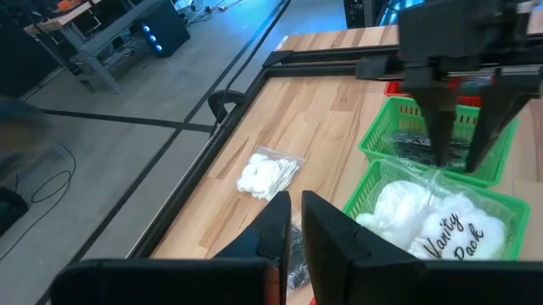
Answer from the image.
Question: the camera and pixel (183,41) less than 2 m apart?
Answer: no

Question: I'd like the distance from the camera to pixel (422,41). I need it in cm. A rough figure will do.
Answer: 18

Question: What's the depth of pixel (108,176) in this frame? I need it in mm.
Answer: 2131

